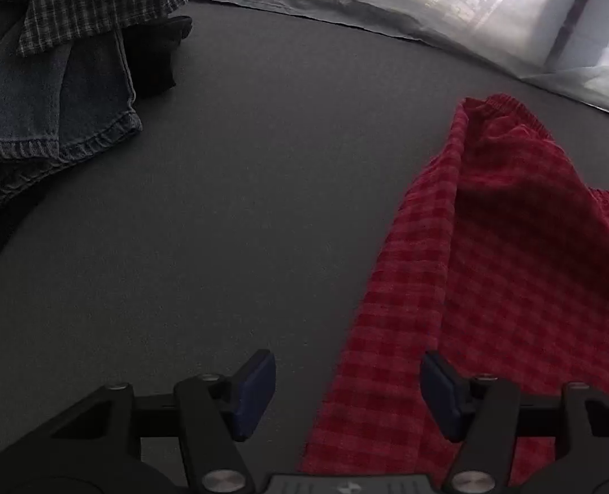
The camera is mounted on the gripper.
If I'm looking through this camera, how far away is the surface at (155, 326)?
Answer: 23.5 centimeters.
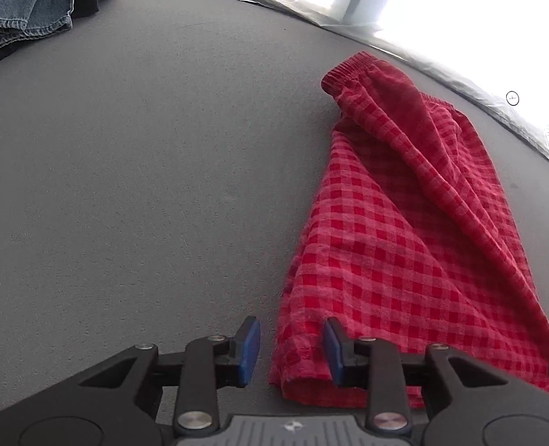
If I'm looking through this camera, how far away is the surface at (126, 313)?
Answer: 17.7 centimeters.
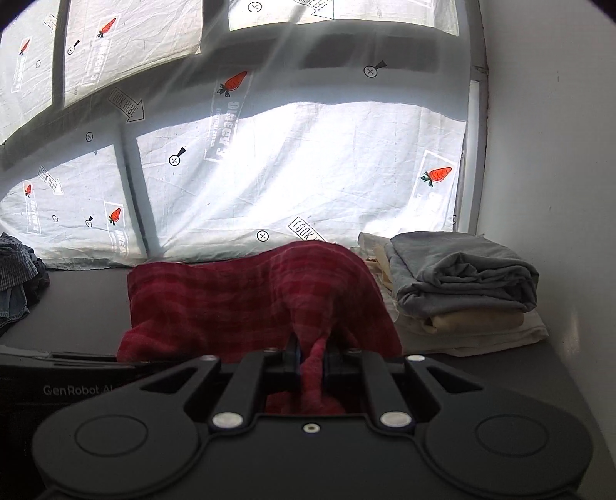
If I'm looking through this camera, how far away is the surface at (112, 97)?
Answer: 48.0 centimeters.
